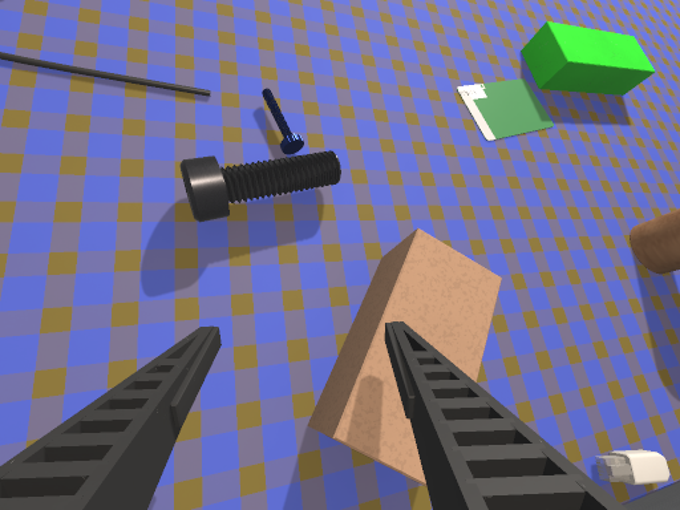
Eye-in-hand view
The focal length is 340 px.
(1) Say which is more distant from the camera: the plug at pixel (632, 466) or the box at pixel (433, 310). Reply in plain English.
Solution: For the plug at pixel (632, 466) versus the box at pixel (433, 310), the deeper object is the plug.
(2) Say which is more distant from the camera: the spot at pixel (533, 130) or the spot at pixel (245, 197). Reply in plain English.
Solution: For the spot at pixel (533, 130) versus the spot at pixel (245, 197), the deeper object is the spot at pixel (533, 130).
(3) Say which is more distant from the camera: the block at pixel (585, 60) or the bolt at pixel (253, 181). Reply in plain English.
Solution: For the block at pixel (585, 60) versus the bolt at pixel (253, 181), the deeper object is the block.
